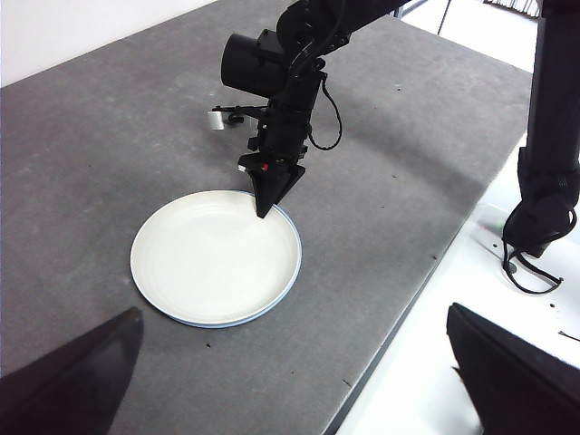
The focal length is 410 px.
Query: The white plate seen at [212, 259] and pixel [330, 346]: distance?
Result: About 7.3 inches
Query: Pixel [291, 226] and the black arm column seen at [549, 136]: distance?
Result: About 13.0 inches
Query: Pixel [37, 75] and pixel [342, 106]: distance?
Result: About 22.6 inches
Query: Pixel [165, 18] and pixel [289, 332]: distance?
Result: About 32.0 inches
Query: Depth reading at the black arm column seen at [549, 136]?
Result: About 18.8 inches
Query: Camera-to-white plate seen at [212, 259] range?
Result: About 21.0 inches
Query: what depth is pixel [165, 18] at
Result: About 37.5 inches
Query: How far does pixel [188, 136] lie from the point of view of this shot?
Result: About 27.5 inches
